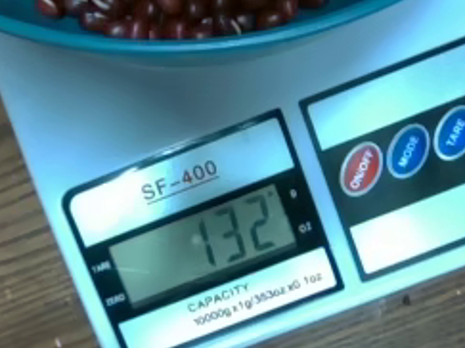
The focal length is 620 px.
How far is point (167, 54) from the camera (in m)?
0.098
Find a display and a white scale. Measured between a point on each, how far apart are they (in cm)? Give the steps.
Display: at (240, 232), depth: about 18.2 cm
White scale: at (268, 186), depth: about 18.0 cm
Gap across the image: about 1.6 cm
Depth gap = 18.2 - 18.0 = 0.2 cm
Straight-line distance = sqrt(gap across the image^2 + depth gap^2) = sqrt(1.6^2 + 0.2^2) = 1.6 cm
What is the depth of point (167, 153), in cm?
17.9
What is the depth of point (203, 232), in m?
0.181
